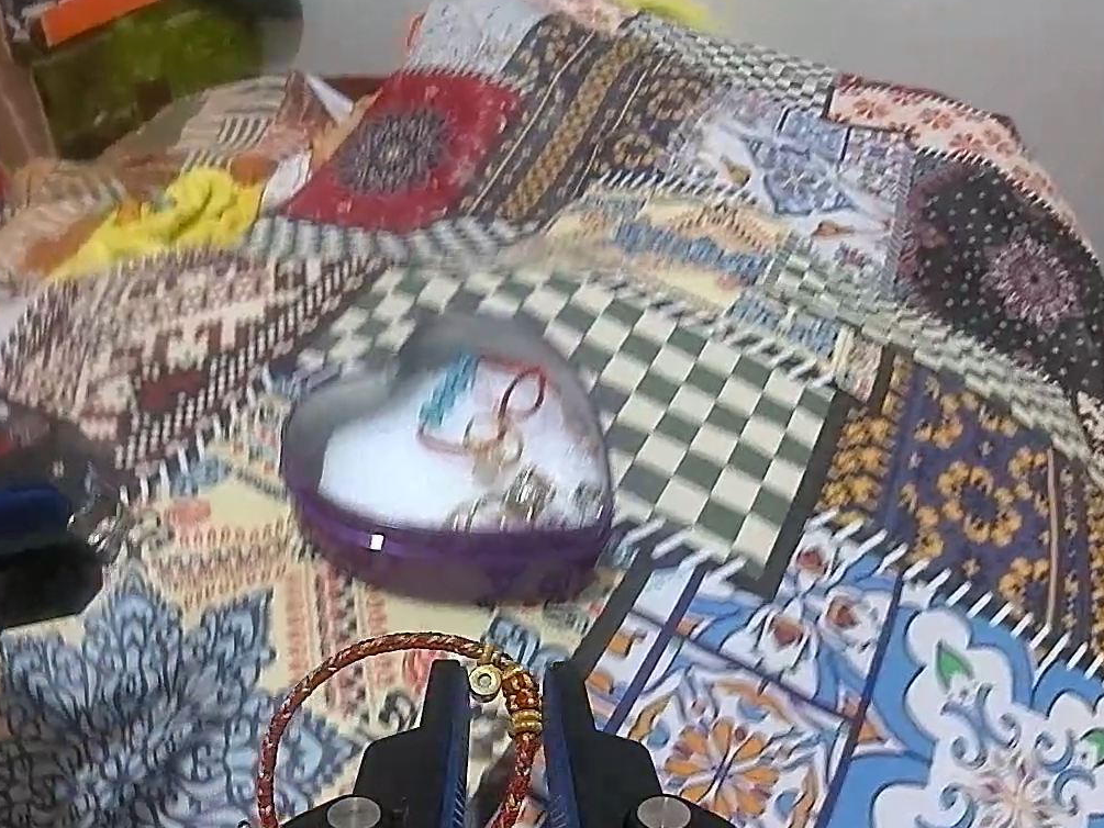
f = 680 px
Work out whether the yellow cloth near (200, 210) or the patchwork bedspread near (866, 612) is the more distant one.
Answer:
yellow cloth
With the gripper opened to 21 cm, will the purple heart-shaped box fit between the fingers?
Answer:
yes
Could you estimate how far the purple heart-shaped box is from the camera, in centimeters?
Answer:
18.8
